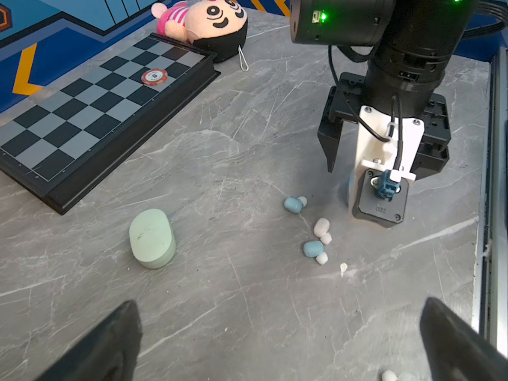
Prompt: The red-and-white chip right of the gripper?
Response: No.

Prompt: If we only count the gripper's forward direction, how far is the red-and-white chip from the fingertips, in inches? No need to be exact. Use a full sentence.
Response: The along-axis distance from the fingertips to the red-and-white chip works out to 16 inches.

